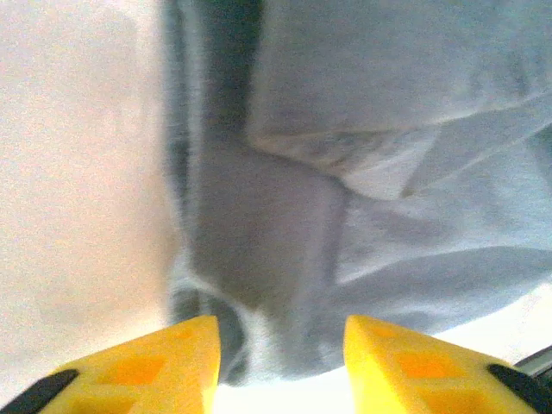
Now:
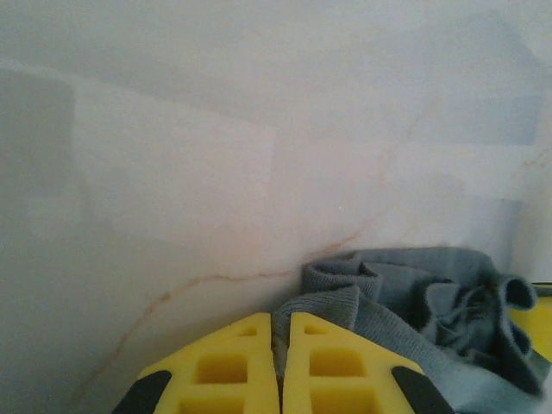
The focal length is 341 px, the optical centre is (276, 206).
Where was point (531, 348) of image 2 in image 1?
out of view
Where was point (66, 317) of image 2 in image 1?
out of view
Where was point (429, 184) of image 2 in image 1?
out of view
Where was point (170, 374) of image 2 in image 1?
on the gripper
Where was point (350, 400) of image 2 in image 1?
on the gripper
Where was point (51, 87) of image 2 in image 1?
out of view
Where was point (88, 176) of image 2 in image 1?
out of view
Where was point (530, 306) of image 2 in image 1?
out of view
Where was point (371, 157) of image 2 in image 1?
out of view
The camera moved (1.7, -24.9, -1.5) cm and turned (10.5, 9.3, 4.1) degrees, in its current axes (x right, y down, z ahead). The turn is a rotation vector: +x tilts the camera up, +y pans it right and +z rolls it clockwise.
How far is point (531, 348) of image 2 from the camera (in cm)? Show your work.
In image 1: out of view, so can't triangulate
Depth by eye ≈ 18.4 cm
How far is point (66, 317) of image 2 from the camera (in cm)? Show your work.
In image 1: out of view, so can't triangulate
Depth by eye ≈ 6.4 cm
